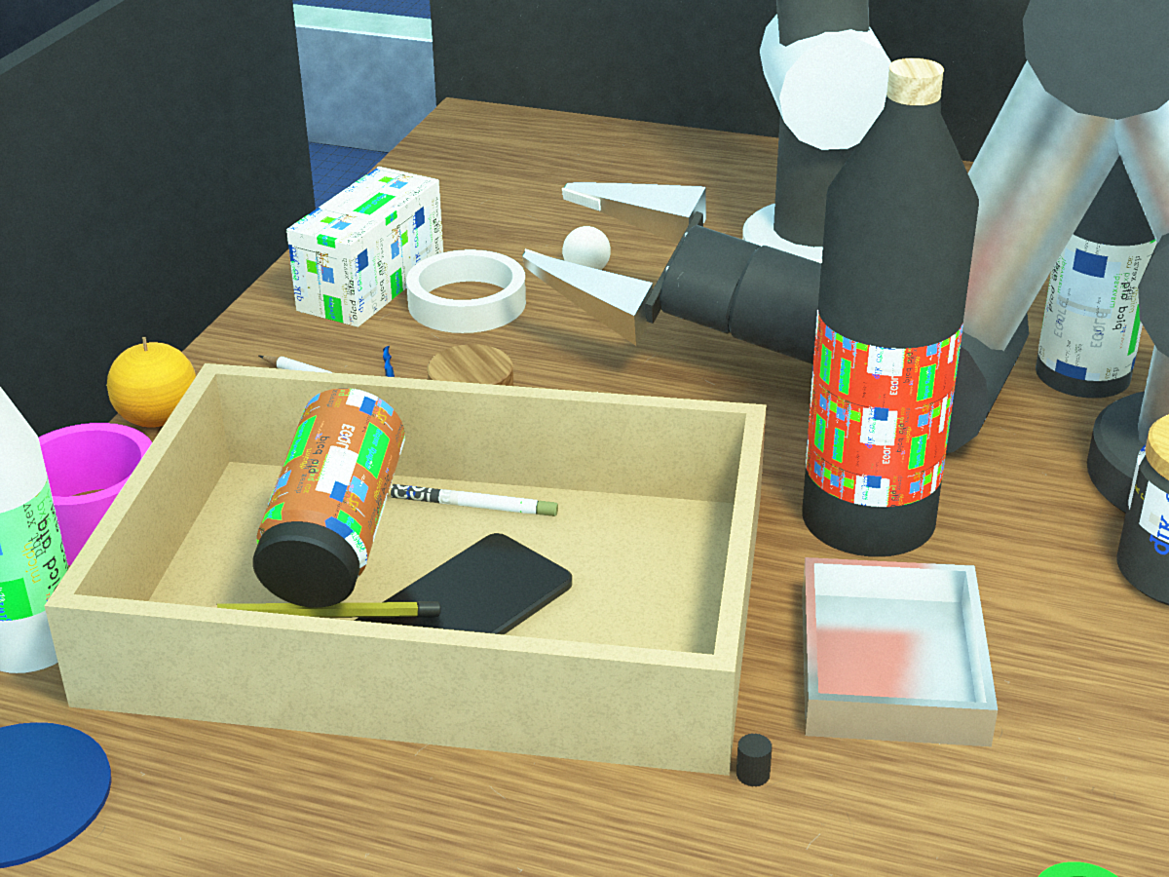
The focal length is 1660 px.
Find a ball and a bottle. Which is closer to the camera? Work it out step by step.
Ball: pixel (586, 247), depth ~ 135.8 cm
Bottle: pixel (889, 324), depth ~ 97.0 cm
Depths: 97.0 < 135.8
Closer: bottle
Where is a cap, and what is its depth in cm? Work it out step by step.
Position in the image: (754, 759)
Edges: (752, 786), (755, 734)
Size in the image = sqrt((755 - 752)**2 + (786 - 734)**2) = 52 px
Actual size ~ 2.8 cm
Depth = focal length * actual size / size in the image = 1660 * 2.8 / 52 = 89.4 cm
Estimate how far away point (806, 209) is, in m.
1.33
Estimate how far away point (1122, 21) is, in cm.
94.0
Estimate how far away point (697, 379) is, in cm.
124.6
